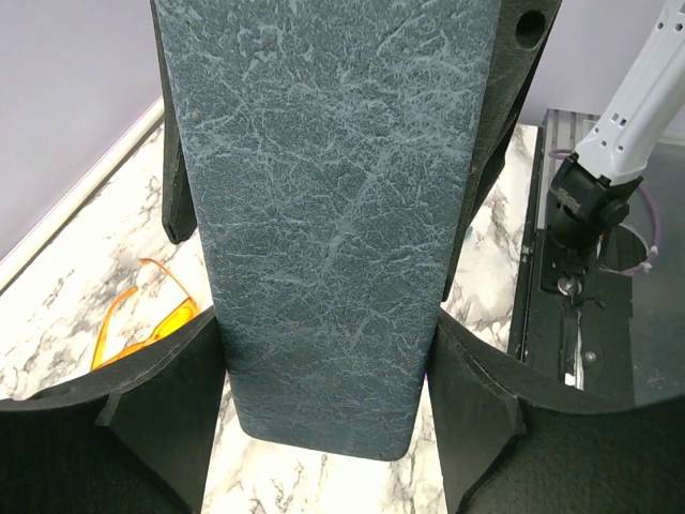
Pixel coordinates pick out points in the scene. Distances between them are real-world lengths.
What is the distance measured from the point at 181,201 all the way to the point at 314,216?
0.059 m

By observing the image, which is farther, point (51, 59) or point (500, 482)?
point (51, 59)

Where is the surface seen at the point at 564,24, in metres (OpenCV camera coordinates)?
(0.346, -0.377, 0.657)

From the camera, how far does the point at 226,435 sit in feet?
1.570

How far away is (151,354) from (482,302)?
516 mm

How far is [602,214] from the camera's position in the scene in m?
0.498

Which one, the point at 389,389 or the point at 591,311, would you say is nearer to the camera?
the point at 389,389

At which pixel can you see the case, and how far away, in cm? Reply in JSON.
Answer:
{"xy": [331, 214], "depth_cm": 10.2}

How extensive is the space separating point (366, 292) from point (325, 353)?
2.7 centimetres

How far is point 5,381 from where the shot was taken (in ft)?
1.745

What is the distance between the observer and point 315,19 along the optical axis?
0.079 m

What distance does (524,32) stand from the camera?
0.391 feet

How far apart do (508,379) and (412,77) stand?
0.206 ft

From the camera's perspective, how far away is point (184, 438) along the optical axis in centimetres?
10.6

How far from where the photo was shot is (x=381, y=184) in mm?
96

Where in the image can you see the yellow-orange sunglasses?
(174, 320)

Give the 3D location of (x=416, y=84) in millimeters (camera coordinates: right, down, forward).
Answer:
(14, -36, 84)

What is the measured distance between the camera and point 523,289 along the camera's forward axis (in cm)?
56.8

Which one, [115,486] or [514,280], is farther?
[514,280]
